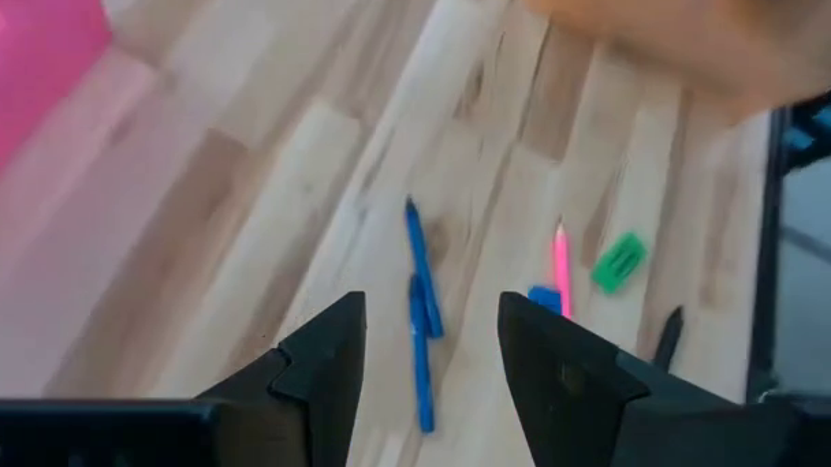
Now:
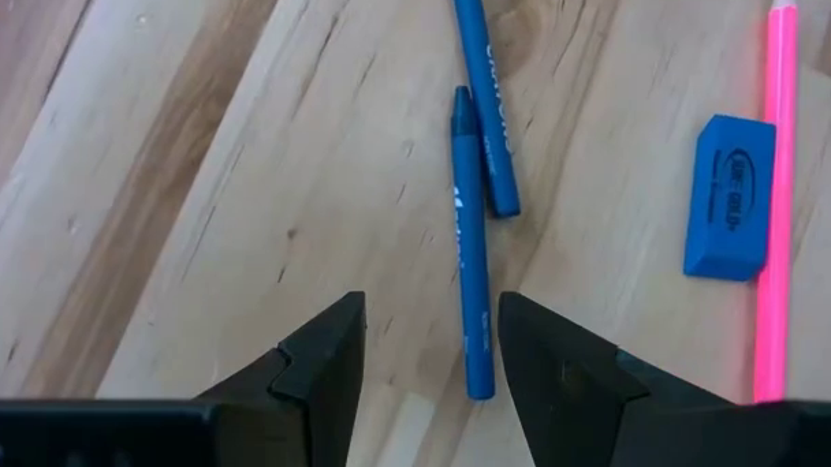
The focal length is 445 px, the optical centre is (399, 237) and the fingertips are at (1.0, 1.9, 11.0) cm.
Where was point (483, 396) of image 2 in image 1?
[430, 430]
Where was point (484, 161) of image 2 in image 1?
[425, 310]
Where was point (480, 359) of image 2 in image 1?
[427, 412]
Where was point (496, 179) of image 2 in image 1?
[432, 319]
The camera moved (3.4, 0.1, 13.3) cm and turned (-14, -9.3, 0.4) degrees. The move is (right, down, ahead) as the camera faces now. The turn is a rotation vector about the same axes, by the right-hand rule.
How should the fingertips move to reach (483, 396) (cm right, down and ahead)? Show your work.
In image 1: (430, 430)
Lens distortion: small
Without the rotation = (430, 430) rotated by (14, 9.3, -0.4) degrees = (500, 313)
Parallax in y = 313 - 396 = -83 px
Pixels from centre = 313 - 237 = 76 px
Depth = (focal length * move down - pixels from centre * move ahead) / parallax = (445 * 0.1 - 76 * 13.3) / (-83) = (44.5 - 1010.8) / (-83) = -966.3 / (-83) = 11.6 cm
Right of the camera = (x - centre x) * depth / focal length = (483 - 399) * 11.6 / 445 = 2.2 cm
Down from the camera = (y - centre y) * depth / focal length = (396 - 237) * 11.6 / 445 = 4.1 cm
From the fingertips = (right, down, depth) - fingertips = (2.2, 4.1, 11.6) - (1.0, 1.9, 11.0) = (1.2, 2.2, 0.6) cm
Between the fingers? no
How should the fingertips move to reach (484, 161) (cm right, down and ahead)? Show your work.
In image 1: (425, 310)
Lens distortion: small
Without the rotation = (425, 310) rotated by (14, 9.3, -0.4) degrees = (499, 200)
Parallax in y = 200 - 161 = 39 px
Pixels from centre = 200 - 237 = -37 px
Depth = (focal length * move down - pixels from centre * move ahead) / parallax = (445 * 0.1 - (-37) * 13.3) / 39 = (44.5 - (-492.1)) / 39 = 536.6 / 39 = 13.8 cm
Right of the camera = (x - centre x) * depth / focal length = (484 - 399) * 13.8 / 445 = 2.6 cm
Down from the camera = (y - centre y) * depth / focal length = (161 - 237) * 13.8 / 445 = -2.4 cm
From the fingertips = (right, down, depth) - fingertips = (2.6, -2.4, 13.8) - (1.0, 1.9, 11.0) = (1.6, -4.3, 2.8) cm
Between the fingers? no
